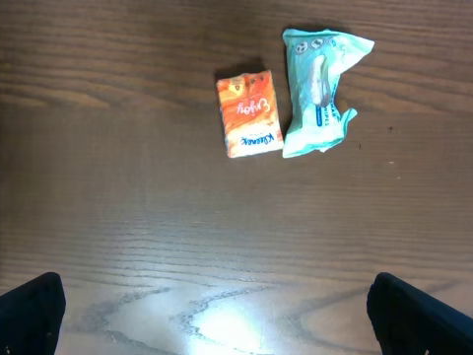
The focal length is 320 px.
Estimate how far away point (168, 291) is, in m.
0.325
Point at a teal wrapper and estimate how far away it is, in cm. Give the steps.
Position in the image: (327, 50)
Edge pixels: (328, 31), (328, 148)
Size in pixels = 148 − 31 = 117 px
Physical size ≈ 10.5 cm
Depth = focal length × physical size / size in pixels = 320 × 10.5 / 117 = 28.7 cm
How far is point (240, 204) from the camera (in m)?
0.327
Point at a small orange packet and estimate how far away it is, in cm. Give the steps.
Position in the image: (248, 109)
Edge pixels: (242, 74), (256, 153)
Size in pixels = √((256 − 242)² + (153 − 74)²) = 80 px
Physical size ≈ 7.5 cm
Depth = focal length × physical size / size in pixels = 320 × 7.5 / 80 = 30.0 cm
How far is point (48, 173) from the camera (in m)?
0.317
